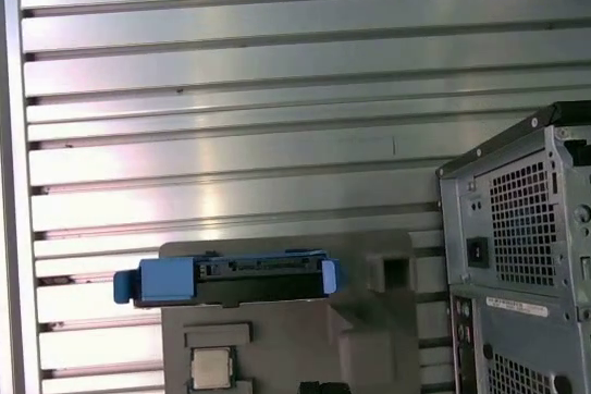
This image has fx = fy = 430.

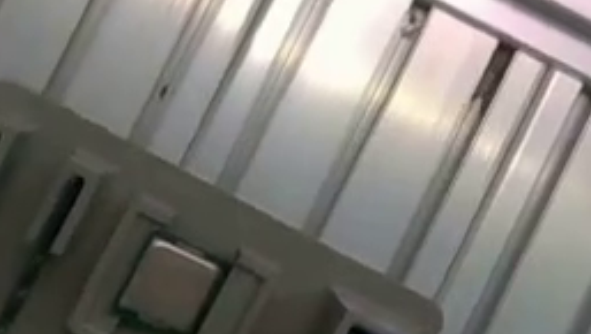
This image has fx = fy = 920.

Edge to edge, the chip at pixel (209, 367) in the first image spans 0.035 m.
